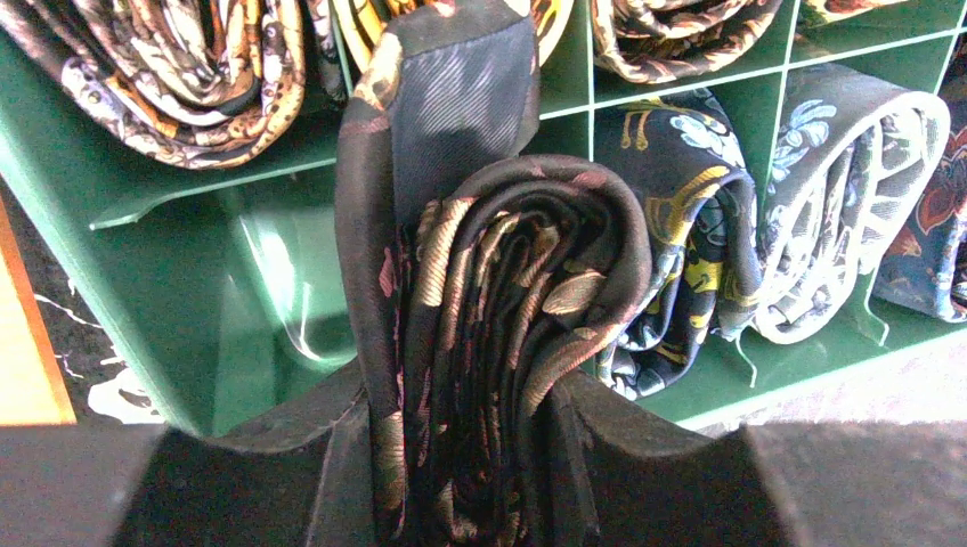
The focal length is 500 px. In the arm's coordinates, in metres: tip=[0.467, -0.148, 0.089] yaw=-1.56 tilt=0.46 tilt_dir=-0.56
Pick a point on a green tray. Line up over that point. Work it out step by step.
Green tray: pixel (196, 251)
Where the gripper would land: (466, 336)
Gap right in the picture ≈ -0.077 m
Gap up in the picture ≈ 0.023 m
Picture right, in the arm's axes = (cos(yaw), sin(yaw)) = (cos(-1.56), sin(-1.56)) = (0.011, -1.000)
Picture up, in the arm's axes = (-sin(yaw), cos(yaw)) = (1.000, 0.011)
Move = gap right · picture right + gap up · picture up = -0.077 · (0.011, -1.000) + 0.023 · (1.000, 0.011) = (0.022, 0.077) m
Goal = tip + move = (0.467, -0.148) + (0.022, 0.077) = (0.489, -0.071) m
Distance to move = √(0.022² + 0.077²) = 0.080 m
Lined up already (within 0.02 m)? 0.080 ≥ 0.02, so no
